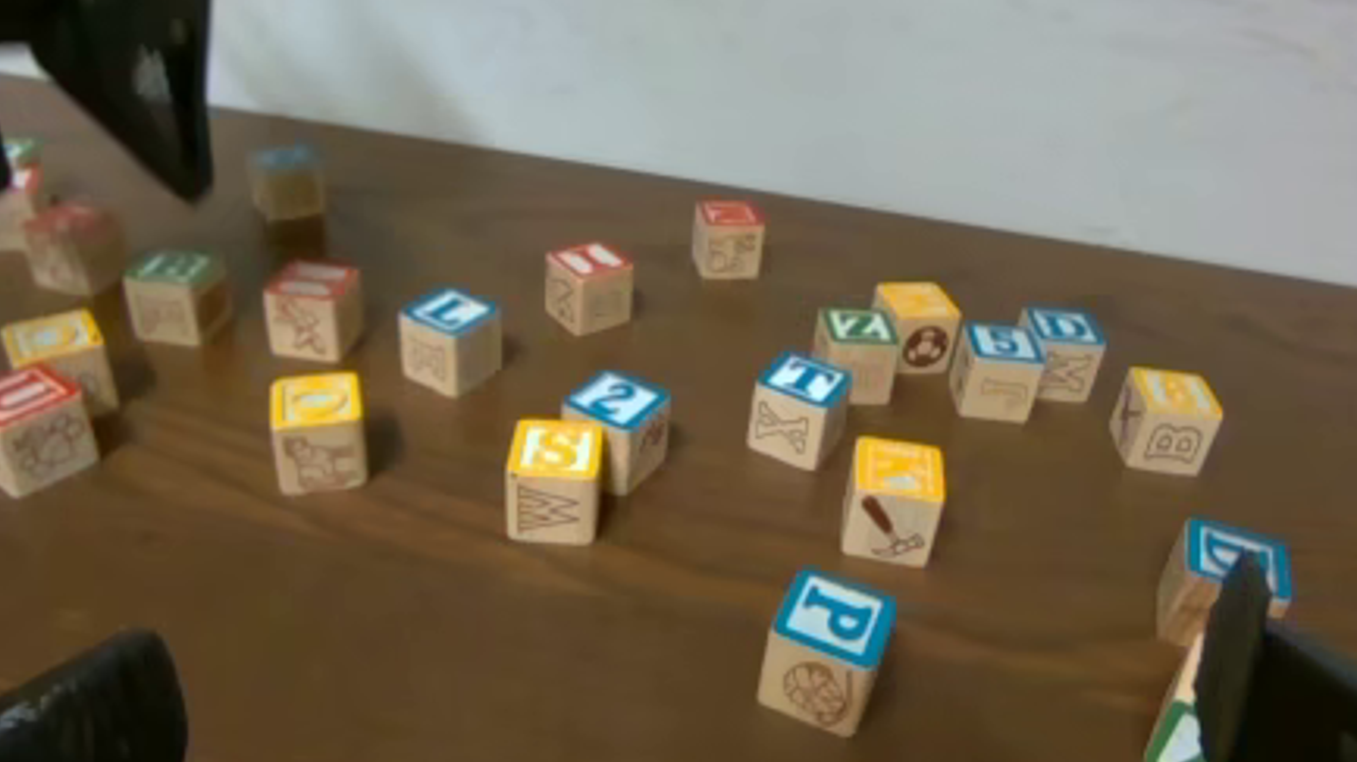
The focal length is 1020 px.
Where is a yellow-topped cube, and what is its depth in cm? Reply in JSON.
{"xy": [314, 402], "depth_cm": 35.4}
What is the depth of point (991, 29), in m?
0.549
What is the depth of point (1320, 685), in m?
0.080
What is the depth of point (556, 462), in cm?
33.9
